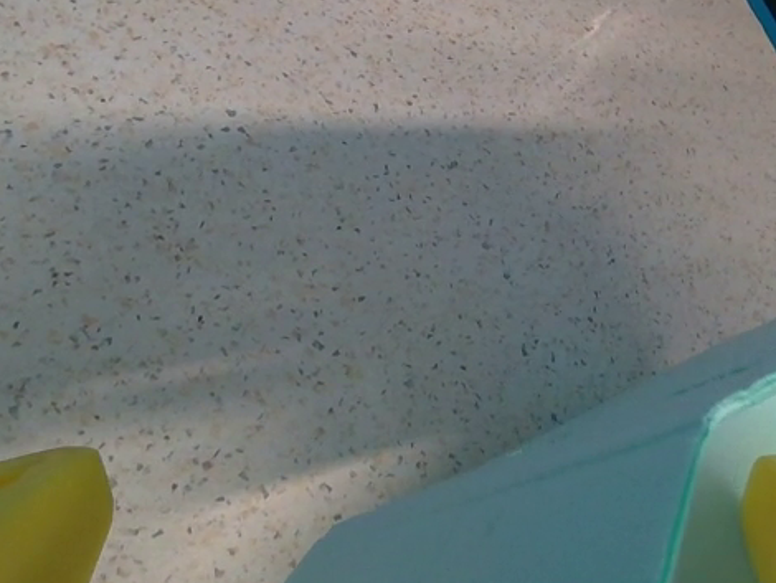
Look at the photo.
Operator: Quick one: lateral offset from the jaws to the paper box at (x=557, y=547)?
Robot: 0.017 m to the right
